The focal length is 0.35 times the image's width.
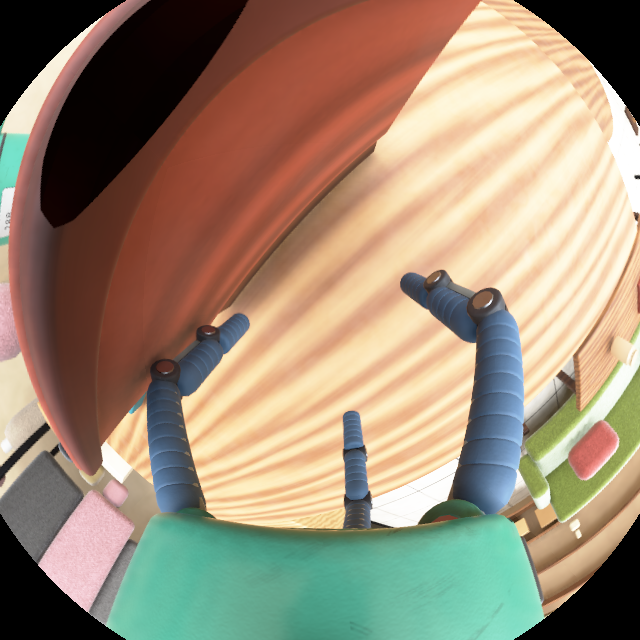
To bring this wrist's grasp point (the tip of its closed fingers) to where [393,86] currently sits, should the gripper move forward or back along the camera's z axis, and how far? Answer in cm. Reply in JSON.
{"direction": "back", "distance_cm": 12.0}

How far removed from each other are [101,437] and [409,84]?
7.80 inches

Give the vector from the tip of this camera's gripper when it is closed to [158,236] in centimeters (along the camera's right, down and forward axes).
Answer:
(-3.9, -3.6, -13.4)

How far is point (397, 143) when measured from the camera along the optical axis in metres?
0.160

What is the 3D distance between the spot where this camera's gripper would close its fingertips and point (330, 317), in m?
0.066

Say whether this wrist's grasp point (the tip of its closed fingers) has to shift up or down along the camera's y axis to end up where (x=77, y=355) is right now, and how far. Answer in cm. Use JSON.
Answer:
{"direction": "up", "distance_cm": 1.6}

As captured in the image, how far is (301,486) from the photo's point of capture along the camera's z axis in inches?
13.67

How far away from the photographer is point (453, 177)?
0.535 ft

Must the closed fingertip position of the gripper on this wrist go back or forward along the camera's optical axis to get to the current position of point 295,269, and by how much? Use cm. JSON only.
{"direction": "forward", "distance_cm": 4.9}

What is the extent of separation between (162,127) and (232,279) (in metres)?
0.126

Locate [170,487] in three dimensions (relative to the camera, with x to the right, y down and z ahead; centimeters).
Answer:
(-4.2, 4.7, 4.1)

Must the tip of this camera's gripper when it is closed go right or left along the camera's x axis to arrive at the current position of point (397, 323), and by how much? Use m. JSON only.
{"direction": "right", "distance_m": 0.069}

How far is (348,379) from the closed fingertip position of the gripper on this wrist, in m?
0.099

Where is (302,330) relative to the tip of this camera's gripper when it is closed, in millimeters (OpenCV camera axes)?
(-29, -10, 70)

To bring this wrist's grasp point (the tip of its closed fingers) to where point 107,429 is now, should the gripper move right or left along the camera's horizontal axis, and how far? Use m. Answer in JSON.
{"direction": "left", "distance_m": 0.106}

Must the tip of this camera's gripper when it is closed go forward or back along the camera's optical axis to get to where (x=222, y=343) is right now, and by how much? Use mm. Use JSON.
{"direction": "back", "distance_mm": 40}

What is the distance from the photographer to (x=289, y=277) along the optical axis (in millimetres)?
218

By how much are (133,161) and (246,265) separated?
130mm

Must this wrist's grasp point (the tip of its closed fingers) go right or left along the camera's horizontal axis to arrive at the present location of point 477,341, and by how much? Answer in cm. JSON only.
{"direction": "right", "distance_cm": 4.0}

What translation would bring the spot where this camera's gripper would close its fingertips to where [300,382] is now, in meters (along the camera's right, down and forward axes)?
(-0.033, 0.053, 0.093)
